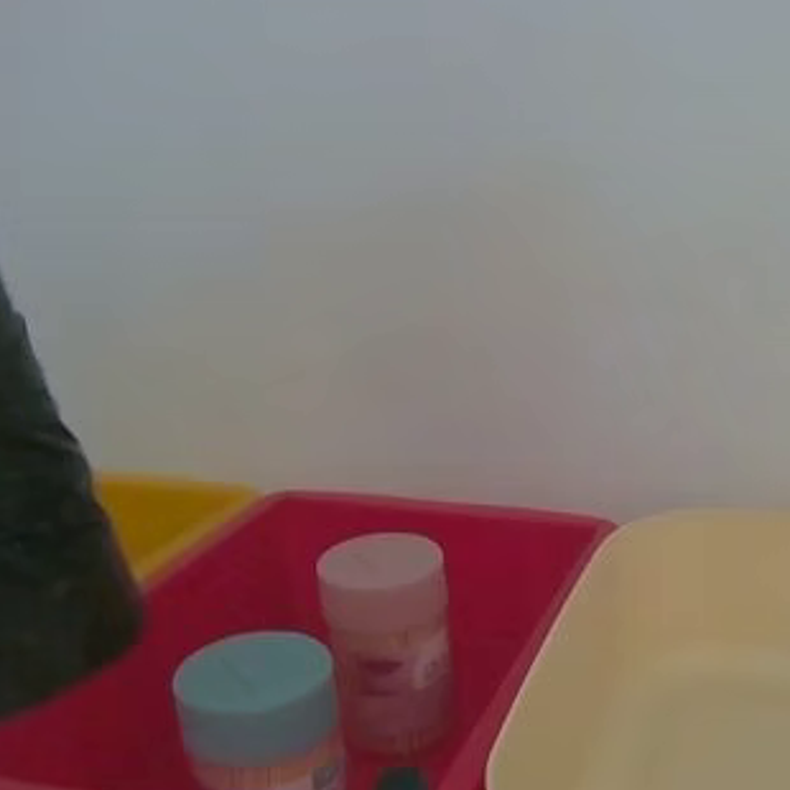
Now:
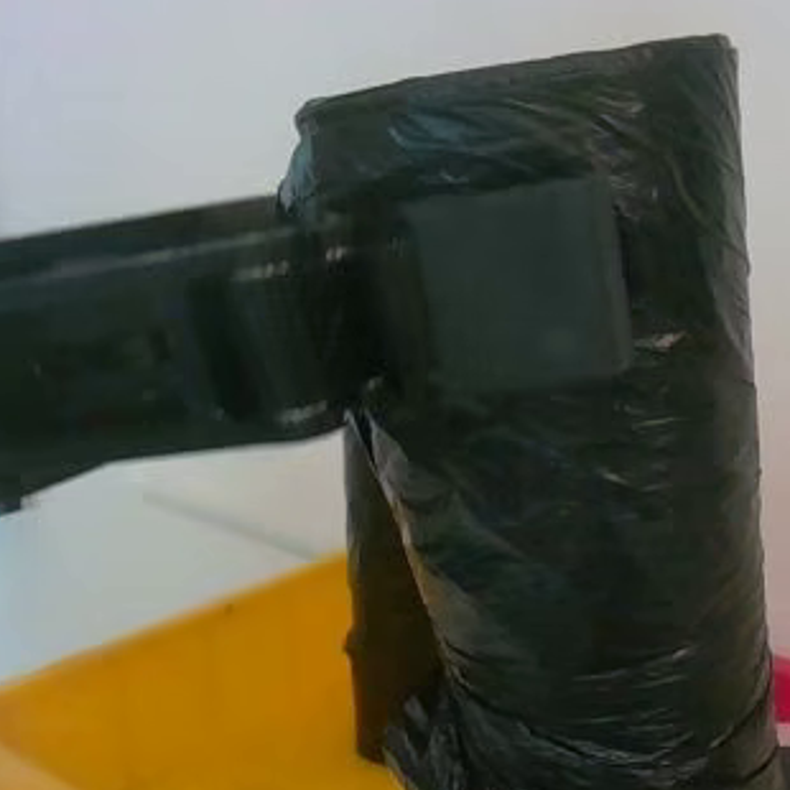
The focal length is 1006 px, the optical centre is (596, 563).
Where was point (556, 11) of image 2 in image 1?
out of view
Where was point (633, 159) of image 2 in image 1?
out of view
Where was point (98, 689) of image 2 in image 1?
out of view
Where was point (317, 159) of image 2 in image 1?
out of view
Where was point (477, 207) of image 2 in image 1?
moved
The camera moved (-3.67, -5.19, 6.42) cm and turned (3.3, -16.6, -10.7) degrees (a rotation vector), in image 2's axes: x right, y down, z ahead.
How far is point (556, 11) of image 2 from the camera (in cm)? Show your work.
Match in image 1: out of view, so can't triangulate
Estimated depth ≈ 47.4 cm
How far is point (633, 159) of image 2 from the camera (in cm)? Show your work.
Match in image 1: out of view, so can't triangulate
Estimated depth ≈ 9.6 cm
